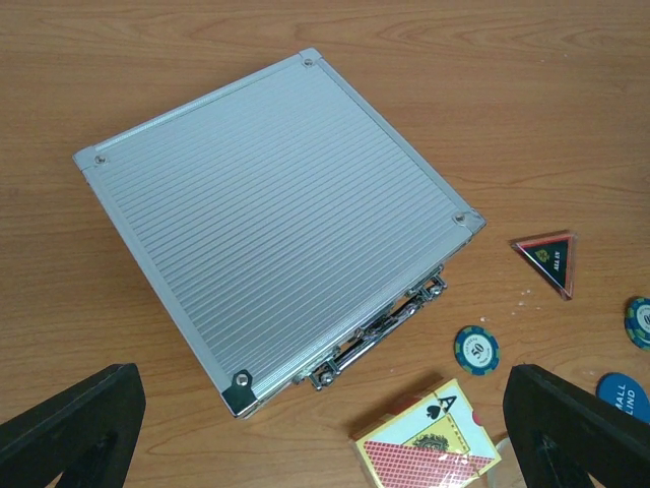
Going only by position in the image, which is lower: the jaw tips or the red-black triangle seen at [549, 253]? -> The jaw tips are lower in the image.
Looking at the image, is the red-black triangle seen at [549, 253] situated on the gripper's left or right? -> Right.
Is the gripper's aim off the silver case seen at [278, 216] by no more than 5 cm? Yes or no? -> Yes.
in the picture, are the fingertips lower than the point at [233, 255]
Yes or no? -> Yes.
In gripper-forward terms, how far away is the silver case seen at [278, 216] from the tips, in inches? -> It's 6.7 in.
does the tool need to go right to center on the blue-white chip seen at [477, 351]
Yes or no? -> Yes.
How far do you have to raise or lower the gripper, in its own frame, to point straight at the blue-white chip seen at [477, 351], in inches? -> The gripper should go 5.7 in down.
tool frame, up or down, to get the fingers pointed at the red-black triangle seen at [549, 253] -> It's down in the gripper's frame.
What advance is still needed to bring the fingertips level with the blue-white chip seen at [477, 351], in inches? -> 7.5 in along the approach axis.
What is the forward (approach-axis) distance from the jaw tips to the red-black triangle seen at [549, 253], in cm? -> 26.1 cm ahead.
